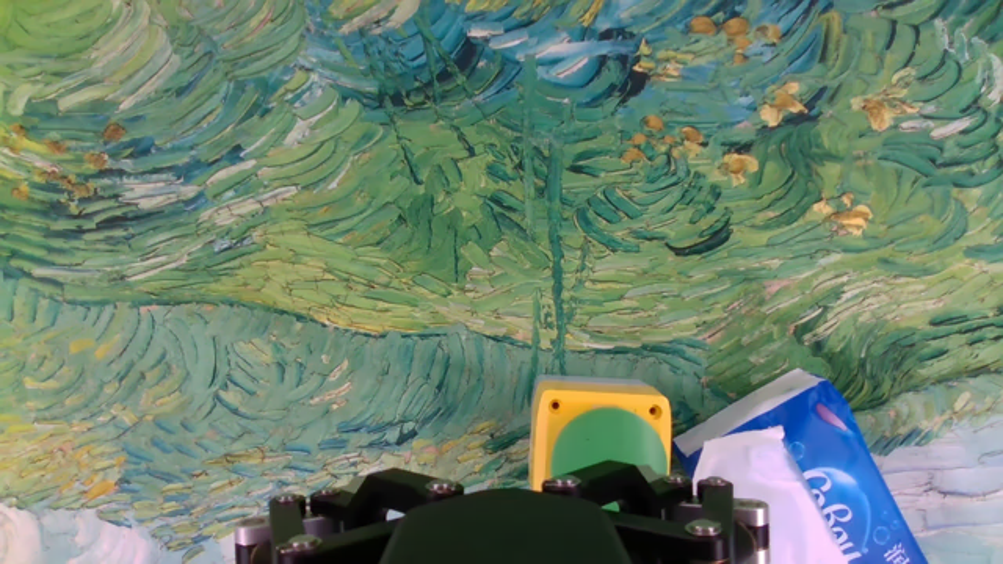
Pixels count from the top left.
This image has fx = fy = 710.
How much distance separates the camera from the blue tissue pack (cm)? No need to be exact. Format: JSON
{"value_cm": 40}
